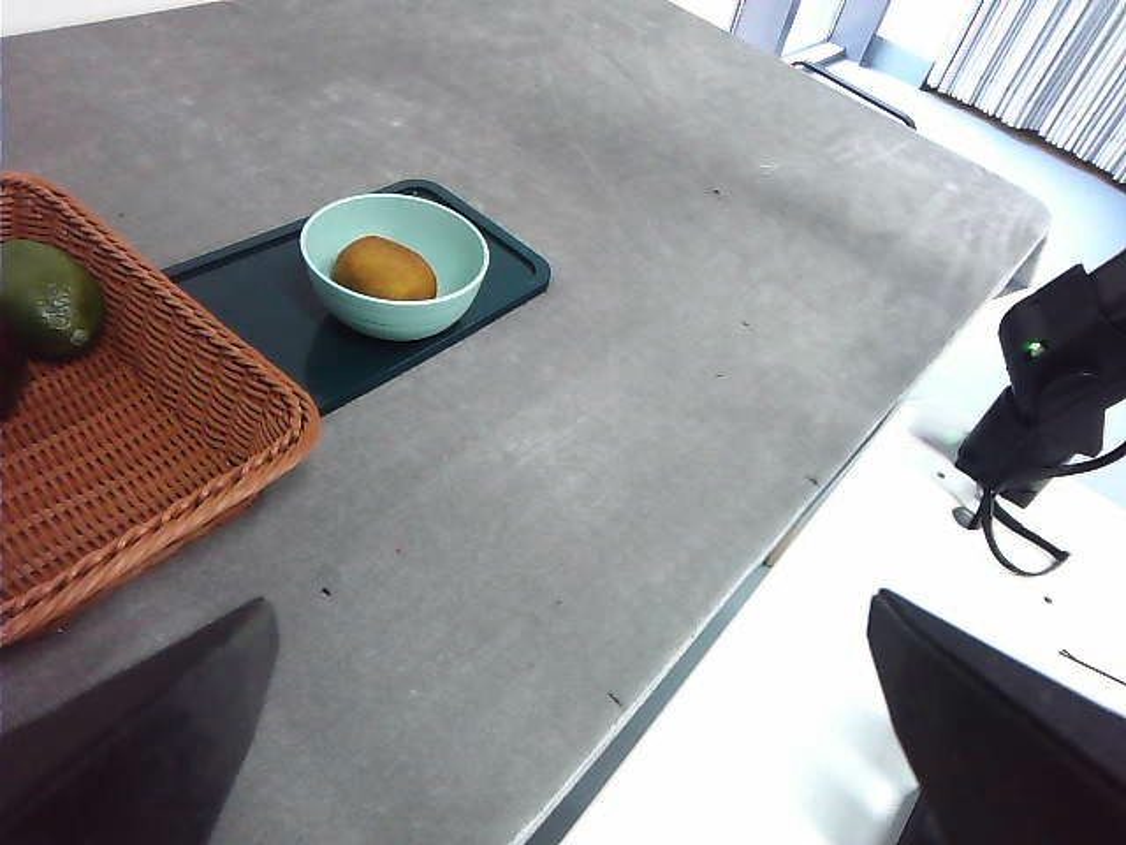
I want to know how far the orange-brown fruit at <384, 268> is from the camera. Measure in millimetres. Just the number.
528
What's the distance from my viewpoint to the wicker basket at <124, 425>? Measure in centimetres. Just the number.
44.5
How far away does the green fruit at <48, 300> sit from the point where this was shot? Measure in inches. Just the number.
17.0
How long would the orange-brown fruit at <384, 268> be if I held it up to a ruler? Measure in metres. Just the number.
0.069
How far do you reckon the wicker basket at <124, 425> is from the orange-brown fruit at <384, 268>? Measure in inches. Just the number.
7.1
